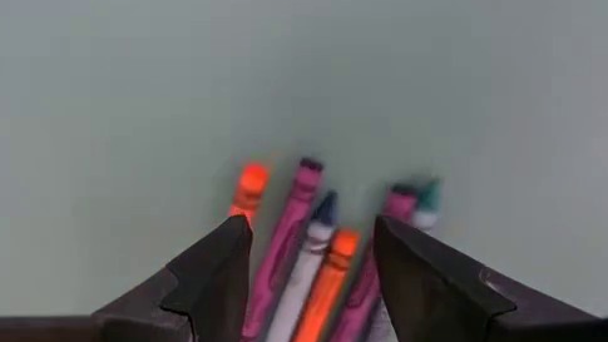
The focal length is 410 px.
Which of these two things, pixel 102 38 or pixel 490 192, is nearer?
pixel 102 38

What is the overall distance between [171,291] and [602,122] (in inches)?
6.11

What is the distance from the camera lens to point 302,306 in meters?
0.139

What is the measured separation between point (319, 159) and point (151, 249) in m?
0.064

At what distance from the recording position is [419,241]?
9.0 centimetres

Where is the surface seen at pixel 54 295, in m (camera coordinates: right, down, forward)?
(-0.085, 0.042, 0.132)

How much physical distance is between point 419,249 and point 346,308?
65mm

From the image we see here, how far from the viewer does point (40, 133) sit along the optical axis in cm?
12.3

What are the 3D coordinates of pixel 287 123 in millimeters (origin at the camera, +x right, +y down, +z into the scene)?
(-6, -16, 133)

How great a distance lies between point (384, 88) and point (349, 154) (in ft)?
0.081

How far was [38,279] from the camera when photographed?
0.130 meters

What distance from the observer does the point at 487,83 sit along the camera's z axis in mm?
140

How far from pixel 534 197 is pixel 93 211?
153mm

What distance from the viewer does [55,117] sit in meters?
0.122

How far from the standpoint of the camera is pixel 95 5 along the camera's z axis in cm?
11.8

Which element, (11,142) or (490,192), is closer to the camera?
(11,142)

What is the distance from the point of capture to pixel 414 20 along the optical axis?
13.3 cm

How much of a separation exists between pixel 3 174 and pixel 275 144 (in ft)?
0.290

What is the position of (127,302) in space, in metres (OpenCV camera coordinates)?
(-0.027, 0.020, 0.061)

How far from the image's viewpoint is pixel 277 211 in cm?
13.8
